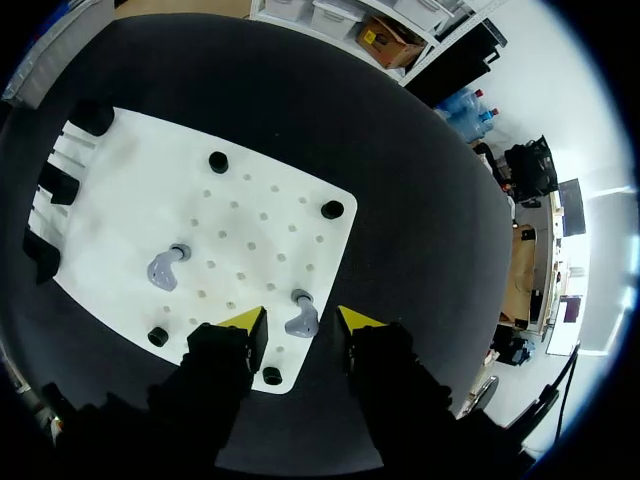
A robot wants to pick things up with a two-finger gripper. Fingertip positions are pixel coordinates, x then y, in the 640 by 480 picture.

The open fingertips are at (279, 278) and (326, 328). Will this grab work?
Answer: Yes

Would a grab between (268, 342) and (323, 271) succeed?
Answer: Yes

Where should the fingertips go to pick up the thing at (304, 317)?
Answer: [[247, 306], [339, 311]]

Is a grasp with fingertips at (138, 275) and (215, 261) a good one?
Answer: Yes

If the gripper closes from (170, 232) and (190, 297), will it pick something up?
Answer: Yes

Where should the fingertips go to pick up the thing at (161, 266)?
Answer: [[147, 258], [203, 269]]

